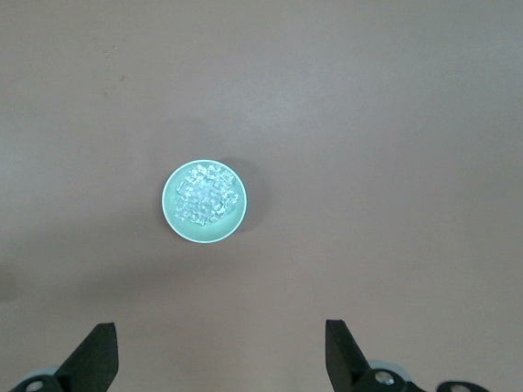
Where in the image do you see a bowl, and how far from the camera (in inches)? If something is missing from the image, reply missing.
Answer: <173, 217>, 22.6 inches
